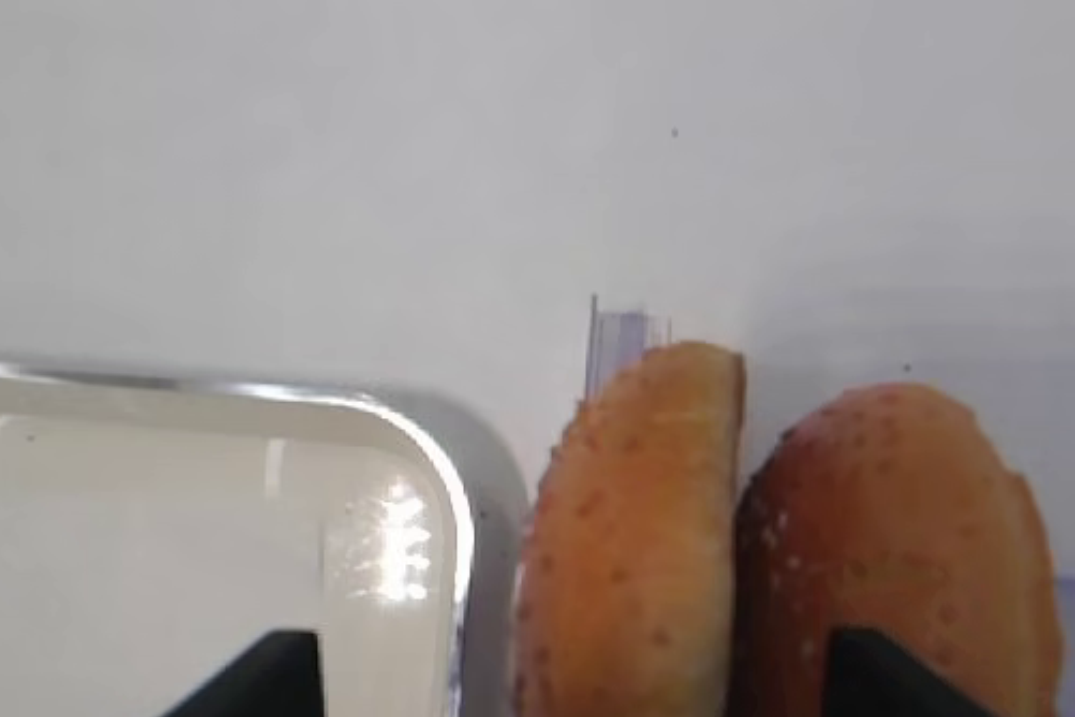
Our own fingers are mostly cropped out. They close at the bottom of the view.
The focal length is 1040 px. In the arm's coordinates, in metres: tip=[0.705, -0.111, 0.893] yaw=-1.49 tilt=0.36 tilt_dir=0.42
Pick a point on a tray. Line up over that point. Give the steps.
Tray: at (99, 535)
Where the gripper would land: (570, 696)
Gap right in the picture: about -0.117 m
Gap up in the picture: about 0.007 m
Picture right, in the arm's axes = (cos(yaw), sin(yaw)) = (cos(-1.49), sin(-1.49)) = (0.081, -0.997)
Picture up, in the arm's axes = (-sin(yaw), cos(yaw)) = (0.997, 0.081)
Move = gap right * picture right + gap up * picture up = -0.117 * (0.081, -0.997) + 0.007 * (0.997, 0.081) = (-0.002, 0.117) m
Target = tip + move = (0.705, -0.111) + (-0.002, 0.117) = (0.703, 0.006) m
Distance to move = sqrt((-0.002)^2 + 0.117^2) = 0.117 m
Lined up before moving (within 0.02 m)? 0.117 >= 0.02, so no
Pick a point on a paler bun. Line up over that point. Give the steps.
Paler bun: at (623, 600)
Where the gripper would land: (570, 696)
Gap right in the picture: about 0.006 m
Gap up in the picture: about 0.012 m
Picture right, in the arm's axes = (cos(yaw), sin(yaw)) = (cos(-1.49), sin(-1.49)) = (0.081, -0.997)
Picture up, in the arm's axes = (-sin(yaw), cos(yaw)) = (0.997, 0.081)
Move = gap right * picture right + gap up * picture up = 0.006 * (0.081, -0.997) + 0.012 * (0.997, 0.081) = (0.012, -0.005) m
Target = tip + move = (0.705, -0.111) + (0.012, -0.005) = (0.717, -0.116) m
Distance to move = sqrt(0.012^2 + (-0.005)^2) = 0.013 m
Lined up before moving (within 0.02 m)? 0.013 < 0.02, so yes
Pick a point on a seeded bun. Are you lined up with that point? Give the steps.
Seeded bun: at (885, 520)
Where the gripper would land: (570, 696)
Gap right in the picture: about 0.039 m
Gap up in the picture: about 0.020 m
Picture right, in the arm's axes = (cos(yaw), sin(yaw)) = (cos(-1.49), sin(-1.49)) = (0.081, -0.997)
Picture up, in the arm's axes = (-sin(yaw), cos(yaw)) = (0.997, 0.081)
Move = gap right * picture right + gap up * picture up = 0.039 * (0.081, -0.997) + 0.020 * (0.997, 0.081) = (0.023, -0.037) m
Target = tip + move = (0.705, -0.111) + (0.023, -0.037) = (0.728, -0.148) m
Distance to move = sqrt(0.023^2 + (-0.037)^2) = 0.044 m
Lined up (within 0.02 m)? 0.044 >= 0.02, so no
